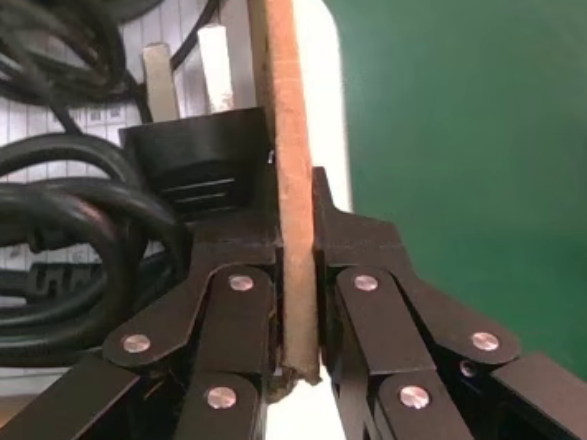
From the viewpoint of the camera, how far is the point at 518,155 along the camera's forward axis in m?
1.27

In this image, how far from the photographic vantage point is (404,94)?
1.28 metres

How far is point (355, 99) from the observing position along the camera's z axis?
1.27 meters

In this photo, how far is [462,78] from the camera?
129.4cm

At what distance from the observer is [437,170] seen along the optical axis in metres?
1.25

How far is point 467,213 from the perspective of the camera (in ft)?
4.05

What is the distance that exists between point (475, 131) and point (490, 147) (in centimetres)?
3.8

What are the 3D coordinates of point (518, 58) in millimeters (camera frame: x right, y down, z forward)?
(406, -294, 1313)

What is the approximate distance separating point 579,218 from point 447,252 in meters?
0.24

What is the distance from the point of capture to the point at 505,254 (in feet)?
4.01

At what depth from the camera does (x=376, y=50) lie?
129.3cm

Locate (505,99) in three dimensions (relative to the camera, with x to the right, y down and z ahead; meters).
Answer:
(0.374, -0.215, 1.291)

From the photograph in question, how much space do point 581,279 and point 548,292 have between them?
0.06 metres

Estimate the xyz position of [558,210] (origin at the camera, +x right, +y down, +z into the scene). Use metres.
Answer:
(0.447, -0.018, 1.249)

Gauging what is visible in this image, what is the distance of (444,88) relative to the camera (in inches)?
50.63
